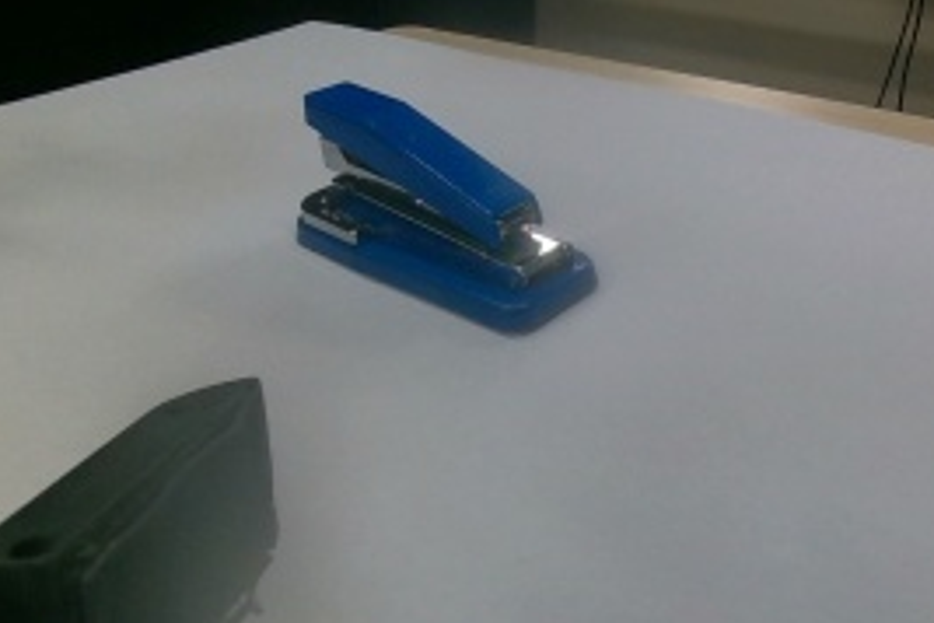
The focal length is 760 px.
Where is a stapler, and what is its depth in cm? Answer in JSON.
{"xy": [421, 218], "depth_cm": 29.0}
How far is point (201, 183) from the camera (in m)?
0.386
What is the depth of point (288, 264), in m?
0.313
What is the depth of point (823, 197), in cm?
34.0
